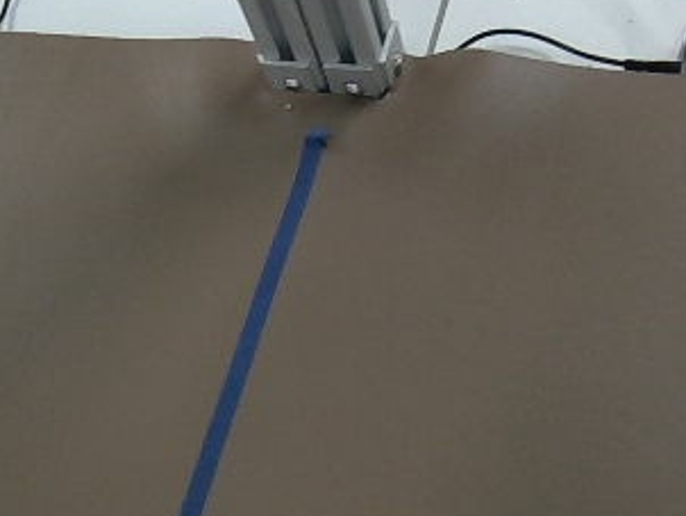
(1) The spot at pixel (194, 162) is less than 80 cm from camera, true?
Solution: Yes
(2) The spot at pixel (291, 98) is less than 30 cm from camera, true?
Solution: No
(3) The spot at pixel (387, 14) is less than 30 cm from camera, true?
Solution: No
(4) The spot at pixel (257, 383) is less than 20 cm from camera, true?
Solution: No
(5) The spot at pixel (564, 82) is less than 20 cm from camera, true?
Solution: No
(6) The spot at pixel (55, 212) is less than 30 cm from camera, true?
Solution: No
